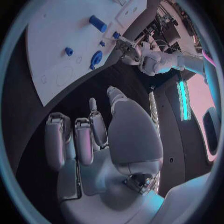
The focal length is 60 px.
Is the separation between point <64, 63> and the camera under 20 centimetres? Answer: Yes.
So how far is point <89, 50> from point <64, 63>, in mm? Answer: 96 millimetres.
